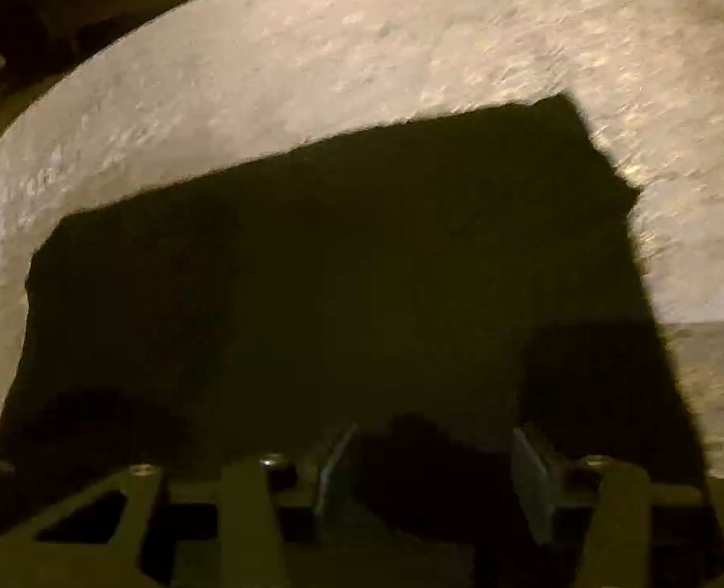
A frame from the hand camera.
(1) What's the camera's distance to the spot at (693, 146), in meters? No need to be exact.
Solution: Around 0.26 meters
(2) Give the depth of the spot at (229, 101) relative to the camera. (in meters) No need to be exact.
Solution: Around 0.44 meters
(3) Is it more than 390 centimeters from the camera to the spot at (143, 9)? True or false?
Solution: False
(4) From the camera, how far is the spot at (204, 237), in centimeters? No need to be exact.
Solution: Around 32 centimeters
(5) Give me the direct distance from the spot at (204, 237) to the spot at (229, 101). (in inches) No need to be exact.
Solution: Around 7 inches
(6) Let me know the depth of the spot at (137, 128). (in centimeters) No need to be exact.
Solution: Around 47 centimeters
